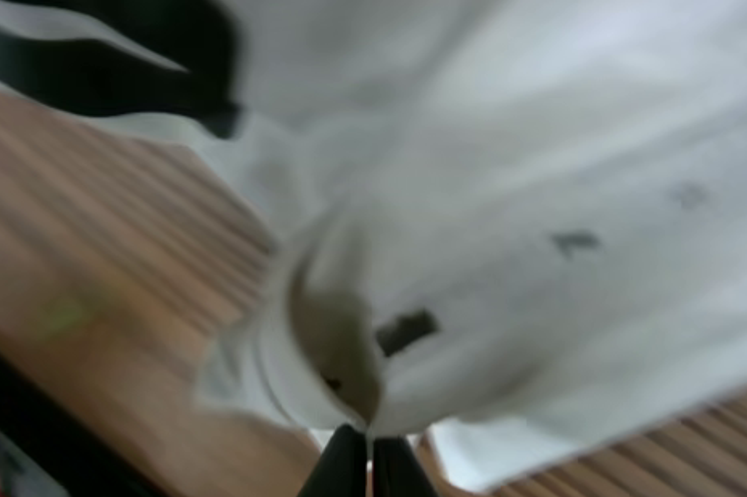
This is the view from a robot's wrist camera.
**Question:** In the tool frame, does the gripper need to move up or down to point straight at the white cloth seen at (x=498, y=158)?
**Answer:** Up

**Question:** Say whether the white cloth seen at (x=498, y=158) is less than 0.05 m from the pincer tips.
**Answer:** No

